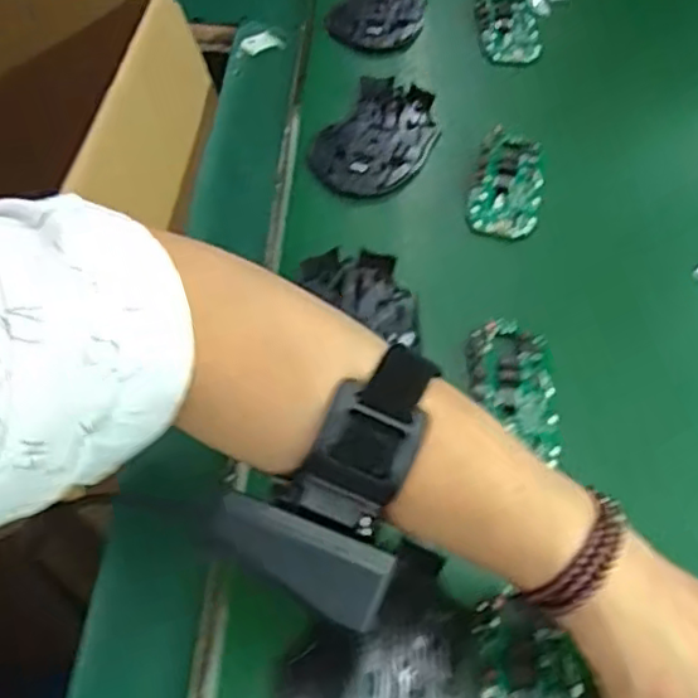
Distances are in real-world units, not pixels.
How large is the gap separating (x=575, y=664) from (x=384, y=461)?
14.6 centimetres

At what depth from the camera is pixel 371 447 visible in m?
0.280

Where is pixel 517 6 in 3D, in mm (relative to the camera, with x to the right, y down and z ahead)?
(133, -271, 623)

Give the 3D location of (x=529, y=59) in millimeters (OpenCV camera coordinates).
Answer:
(137, -219, 596)

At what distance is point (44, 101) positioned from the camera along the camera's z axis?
24.06 inches

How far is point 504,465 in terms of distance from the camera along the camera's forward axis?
0.941ft

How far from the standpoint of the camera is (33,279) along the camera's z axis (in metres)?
0.244

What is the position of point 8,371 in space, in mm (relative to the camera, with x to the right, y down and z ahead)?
(-100, 6, 234)

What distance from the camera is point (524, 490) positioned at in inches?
11.15

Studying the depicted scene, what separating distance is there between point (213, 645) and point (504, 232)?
0.297 meters

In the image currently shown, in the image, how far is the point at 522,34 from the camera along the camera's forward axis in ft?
1.978

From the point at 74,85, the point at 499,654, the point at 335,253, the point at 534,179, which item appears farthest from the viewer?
the point at 74,85

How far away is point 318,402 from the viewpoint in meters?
0.283

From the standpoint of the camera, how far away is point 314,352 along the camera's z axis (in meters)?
0.293

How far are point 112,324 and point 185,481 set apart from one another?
0.330ft

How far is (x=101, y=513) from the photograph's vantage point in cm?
33.8

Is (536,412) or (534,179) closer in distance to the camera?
(536,412)

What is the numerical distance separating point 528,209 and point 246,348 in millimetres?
285

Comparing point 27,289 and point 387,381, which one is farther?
point 387,381

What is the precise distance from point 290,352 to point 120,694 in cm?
16.6

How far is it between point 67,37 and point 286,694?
1.486 feet

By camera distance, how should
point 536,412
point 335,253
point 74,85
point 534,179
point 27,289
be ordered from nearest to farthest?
point 27,289
point 536,412
point 335,253
point 534,179
point 74,85
